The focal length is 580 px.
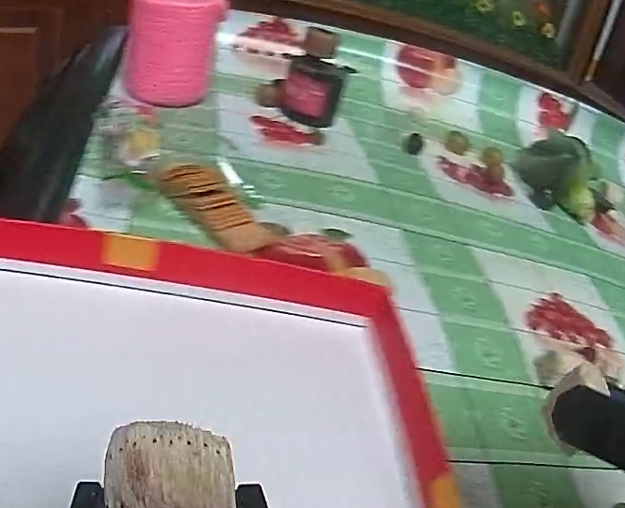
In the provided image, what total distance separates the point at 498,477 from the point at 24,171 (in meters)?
0.34

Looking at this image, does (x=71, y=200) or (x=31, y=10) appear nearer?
(x=71, y=200)

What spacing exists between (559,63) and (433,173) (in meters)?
1.25

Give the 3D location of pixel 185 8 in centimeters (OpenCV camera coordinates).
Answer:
(-9.4, -20.6, 44.2)

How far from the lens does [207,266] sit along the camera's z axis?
0.28 m

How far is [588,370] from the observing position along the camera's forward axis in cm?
17.6

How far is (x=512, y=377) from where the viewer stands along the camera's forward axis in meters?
0.34

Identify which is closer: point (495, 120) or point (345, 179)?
point (345, 179)

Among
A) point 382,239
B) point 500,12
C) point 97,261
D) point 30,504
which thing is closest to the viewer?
point 30,504

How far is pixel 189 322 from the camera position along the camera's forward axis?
0.890 feet

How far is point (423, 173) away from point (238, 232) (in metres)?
0.24

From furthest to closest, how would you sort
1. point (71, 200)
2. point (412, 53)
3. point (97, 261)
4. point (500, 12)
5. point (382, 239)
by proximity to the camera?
point (500, 12) > point (412, 53) > point (382, 239) > point (71, 200) > point (97, 261)

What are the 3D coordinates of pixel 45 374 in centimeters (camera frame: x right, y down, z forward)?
(-11.0, 4.9, 21.7)

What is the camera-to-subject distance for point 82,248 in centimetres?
26.2

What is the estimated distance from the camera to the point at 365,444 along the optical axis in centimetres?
25.1

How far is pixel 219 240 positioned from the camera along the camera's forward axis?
345mm

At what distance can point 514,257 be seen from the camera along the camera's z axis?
0.46 metres

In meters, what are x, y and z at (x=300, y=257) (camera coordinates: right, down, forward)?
(-0.008, 0.002, 0.362)

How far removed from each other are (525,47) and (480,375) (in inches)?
56.08

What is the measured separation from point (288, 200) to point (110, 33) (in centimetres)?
36.7

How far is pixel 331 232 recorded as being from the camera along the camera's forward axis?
397 mm

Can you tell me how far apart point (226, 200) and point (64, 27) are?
1.04 meters

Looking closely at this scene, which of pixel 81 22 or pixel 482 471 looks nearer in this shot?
pixel 482 471
